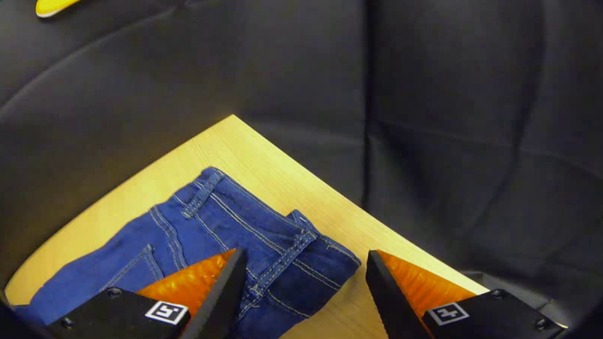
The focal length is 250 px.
The camera sees point (245, 333) at a depth of 13 cm.
Of point (138, 176) and point (132, 13), the one farther from the camera is point (138, 176).
Between point (126, 204) and point (367, 153), the one more in the foreground is point (126, 204).
In camera coordinates, point (283, 283) has a depth of 15 cm.
